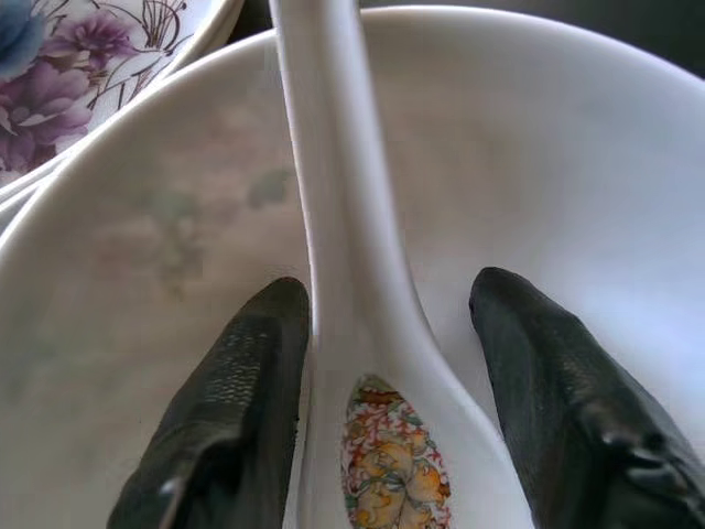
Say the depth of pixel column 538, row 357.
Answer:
68 mm
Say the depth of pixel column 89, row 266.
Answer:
94 mm
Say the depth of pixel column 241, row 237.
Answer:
106 mm
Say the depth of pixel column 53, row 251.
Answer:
88 mm
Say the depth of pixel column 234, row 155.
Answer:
99 mm
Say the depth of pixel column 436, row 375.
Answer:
91 mm
